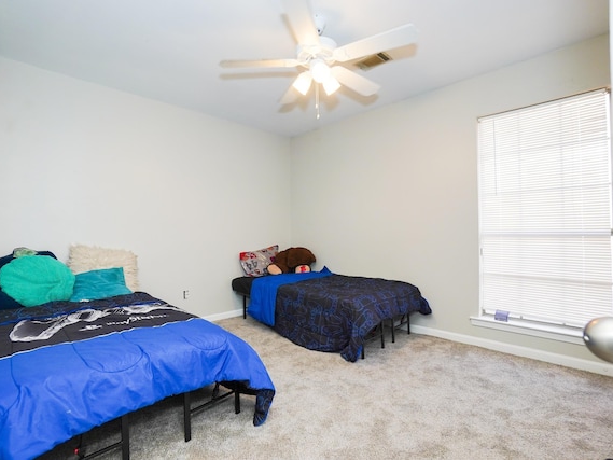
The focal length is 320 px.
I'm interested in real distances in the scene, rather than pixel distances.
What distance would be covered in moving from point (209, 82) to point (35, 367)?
2.81 metres

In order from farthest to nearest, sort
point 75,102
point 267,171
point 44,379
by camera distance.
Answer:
point 267,171, point 75,102, point 44,379

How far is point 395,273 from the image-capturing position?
3788 mm

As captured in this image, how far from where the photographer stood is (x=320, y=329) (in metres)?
3.09

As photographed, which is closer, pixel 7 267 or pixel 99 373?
pixel 99 373

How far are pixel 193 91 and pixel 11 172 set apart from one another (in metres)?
1.82

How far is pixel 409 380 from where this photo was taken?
247 centimetres

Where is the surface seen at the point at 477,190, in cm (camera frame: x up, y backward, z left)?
(39, -316, -169)

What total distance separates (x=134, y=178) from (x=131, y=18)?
1.69 m

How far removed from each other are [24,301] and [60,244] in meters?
0.82

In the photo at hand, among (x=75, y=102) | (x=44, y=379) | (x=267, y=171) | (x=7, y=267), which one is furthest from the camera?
(x=267, y=171)

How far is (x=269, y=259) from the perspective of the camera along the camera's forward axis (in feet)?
15.1

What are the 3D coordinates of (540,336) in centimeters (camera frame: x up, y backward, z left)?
(-93, -280, -205)

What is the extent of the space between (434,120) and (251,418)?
3.28 m

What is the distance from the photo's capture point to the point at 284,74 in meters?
3.11

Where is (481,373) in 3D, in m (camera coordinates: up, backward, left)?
(-1.16, -2.58, -1.41)

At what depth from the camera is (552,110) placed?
280 centimetres

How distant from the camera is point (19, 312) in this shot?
2247 mm

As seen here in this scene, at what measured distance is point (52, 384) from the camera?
4.35ft

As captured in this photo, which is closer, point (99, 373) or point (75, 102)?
point (99, 373)

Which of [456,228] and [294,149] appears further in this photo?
[294,149]

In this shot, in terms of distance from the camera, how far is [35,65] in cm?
293

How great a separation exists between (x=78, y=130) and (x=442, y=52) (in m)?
3.52
